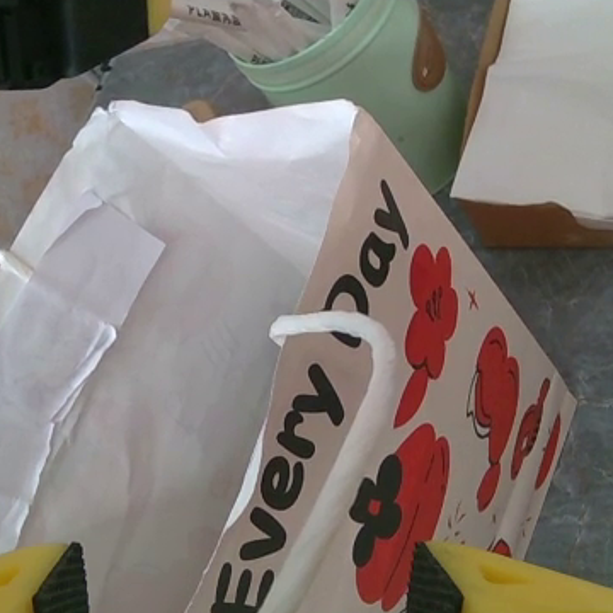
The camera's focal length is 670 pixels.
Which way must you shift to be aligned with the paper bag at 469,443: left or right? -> Right
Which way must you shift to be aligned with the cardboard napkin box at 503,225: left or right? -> Right
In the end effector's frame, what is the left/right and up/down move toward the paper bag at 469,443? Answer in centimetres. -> Right: 7.7 cm, down: 6.5 cm
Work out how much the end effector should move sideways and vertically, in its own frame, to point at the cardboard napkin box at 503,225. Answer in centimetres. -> Right: 15.1 cm, down: 4.6 cm
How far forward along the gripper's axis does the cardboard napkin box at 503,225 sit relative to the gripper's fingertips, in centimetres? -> 30.5 cm
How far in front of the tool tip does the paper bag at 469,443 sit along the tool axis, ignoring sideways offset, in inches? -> 4.7 in
